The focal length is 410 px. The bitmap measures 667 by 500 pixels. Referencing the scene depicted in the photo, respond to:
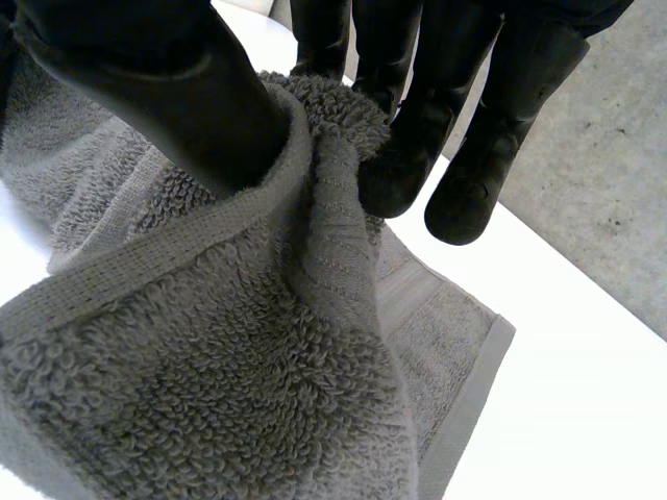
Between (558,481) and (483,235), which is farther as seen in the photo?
(483,235)

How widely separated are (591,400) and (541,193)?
31.6cm

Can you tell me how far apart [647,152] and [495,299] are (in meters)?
0.29

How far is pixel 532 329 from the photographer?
1.360ft

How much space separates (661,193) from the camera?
19.67 inches

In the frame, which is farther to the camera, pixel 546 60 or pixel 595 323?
pixel 595 323

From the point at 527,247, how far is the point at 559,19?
0.51 metres

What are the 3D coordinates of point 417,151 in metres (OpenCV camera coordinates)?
(0.025, -0.027, 0.115)

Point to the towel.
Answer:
[229, 365]

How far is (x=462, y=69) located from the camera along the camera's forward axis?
0.12 m

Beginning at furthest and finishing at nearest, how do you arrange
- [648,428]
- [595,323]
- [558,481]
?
[595,323] → [648,428] → [558,481]

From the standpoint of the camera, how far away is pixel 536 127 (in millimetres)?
582

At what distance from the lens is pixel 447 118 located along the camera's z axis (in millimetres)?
125

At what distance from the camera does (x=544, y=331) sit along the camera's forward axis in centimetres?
42.1

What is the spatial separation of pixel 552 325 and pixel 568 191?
0.751 feet

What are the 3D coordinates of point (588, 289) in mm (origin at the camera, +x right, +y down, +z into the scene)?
(339, 56, 535)

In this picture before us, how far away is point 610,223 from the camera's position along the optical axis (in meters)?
0.54

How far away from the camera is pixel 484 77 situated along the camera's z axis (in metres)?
0.62
